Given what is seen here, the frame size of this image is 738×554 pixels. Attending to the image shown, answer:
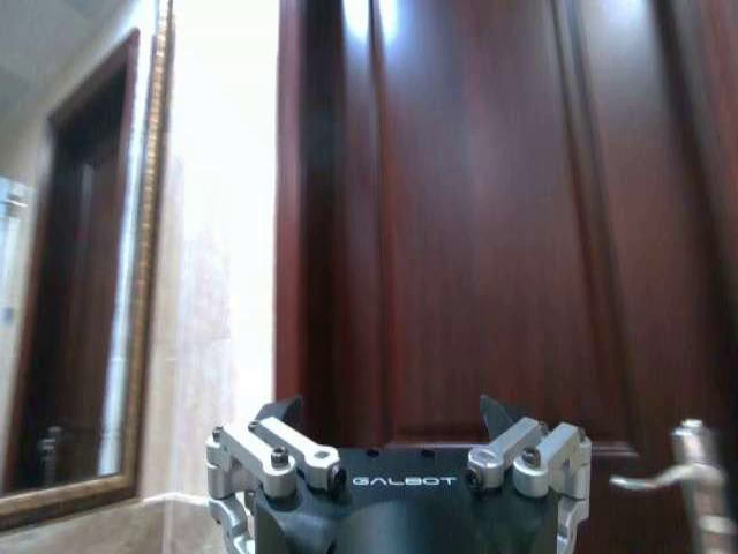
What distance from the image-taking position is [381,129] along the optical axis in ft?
2.796

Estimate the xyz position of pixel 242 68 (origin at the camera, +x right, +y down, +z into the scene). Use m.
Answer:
(-0.356, -0.442, 1.009)

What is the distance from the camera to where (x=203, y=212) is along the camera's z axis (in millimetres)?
1017

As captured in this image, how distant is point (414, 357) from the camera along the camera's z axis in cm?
73.1

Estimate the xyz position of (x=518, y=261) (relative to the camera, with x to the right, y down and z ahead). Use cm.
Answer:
(25.8, -3.1, 65.9)

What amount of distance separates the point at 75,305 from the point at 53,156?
588 millimetres

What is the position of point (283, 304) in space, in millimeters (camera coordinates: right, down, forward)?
(-189, 31, 781)

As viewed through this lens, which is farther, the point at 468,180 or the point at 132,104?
the point at 132,104

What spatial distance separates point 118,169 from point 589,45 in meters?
1.629

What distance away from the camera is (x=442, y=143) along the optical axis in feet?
2.516

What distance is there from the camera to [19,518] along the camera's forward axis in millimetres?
673

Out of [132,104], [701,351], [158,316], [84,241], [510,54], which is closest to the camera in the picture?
[701,351]

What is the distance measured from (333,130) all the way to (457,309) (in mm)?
468

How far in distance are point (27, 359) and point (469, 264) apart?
6.102ft

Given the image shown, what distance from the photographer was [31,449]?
151.6 cm

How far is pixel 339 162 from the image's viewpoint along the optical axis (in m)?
0.901

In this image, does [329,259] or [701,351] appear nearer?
[701,351]

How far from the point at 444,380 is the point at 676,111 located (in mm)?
485

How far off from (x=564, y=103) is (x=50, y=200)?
2096 mm

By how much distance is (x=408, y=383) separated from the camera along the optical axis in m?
0.729

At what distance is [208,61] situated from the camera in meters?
1.097

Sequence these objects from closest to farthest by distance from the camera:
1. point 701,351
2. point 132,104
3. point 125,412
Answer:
point 701,351
point 125,412
point 132,104

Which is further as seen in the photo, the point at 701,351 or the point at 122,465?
the point at 122,465
